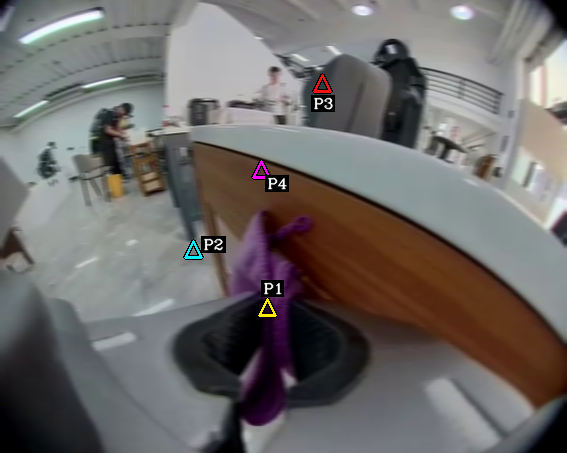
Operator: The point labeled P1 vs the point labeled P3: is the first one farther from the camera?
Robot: No
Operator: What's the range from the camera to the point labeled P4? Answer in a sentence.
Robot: It's roughly 123 mm from the lens.
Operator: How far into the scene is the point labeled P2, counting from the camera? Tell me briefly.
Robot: Roughly 1005 mm.
